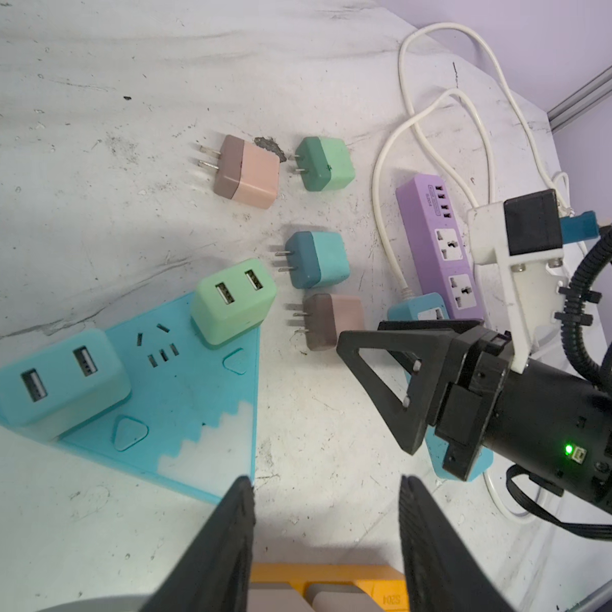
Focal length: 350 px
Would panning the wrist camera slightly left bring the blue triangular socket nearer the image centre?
yes
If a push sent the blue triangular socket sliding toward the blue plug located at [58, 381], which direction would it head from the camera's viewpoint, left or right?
left
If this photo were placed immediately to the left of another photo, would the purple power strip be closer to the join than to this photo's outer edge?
yes
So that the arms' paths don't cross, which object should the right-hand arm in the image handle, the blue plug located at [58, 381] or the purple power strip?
the purple power strip
